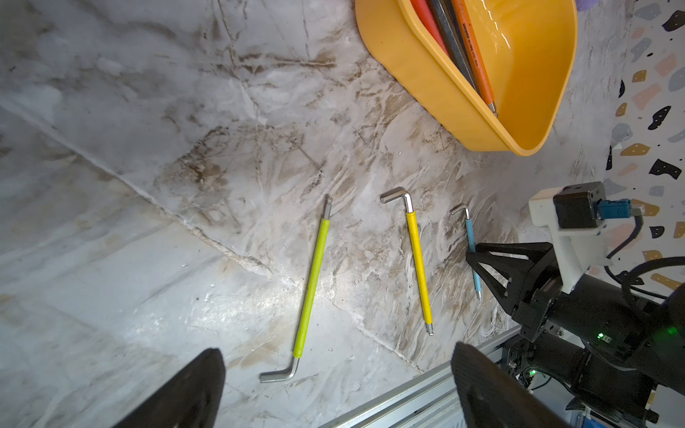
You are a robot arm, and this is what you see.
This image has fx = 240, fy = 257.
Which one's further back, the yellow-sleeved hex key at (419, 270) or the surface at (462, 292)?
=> The surface at (462, 292), it's more distant.
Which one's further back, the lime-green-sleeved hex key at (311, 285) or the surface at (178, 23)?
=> The lime-green-sleeved hex key at (311, 285), it's more distant.
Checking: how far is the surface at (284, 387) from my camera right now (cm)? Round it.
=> Its depth is about 22cm.
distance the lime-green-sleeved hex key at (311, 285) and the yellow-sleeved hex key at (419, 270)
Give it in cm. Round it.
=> About 13cm, straight-line.
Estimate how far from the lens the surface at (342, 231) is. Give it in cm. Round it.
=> Roughly 23cm from the viewpoint.
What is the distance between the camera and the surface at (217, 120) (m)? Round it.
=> The surface at (217, 120) sits about 0.17m away.
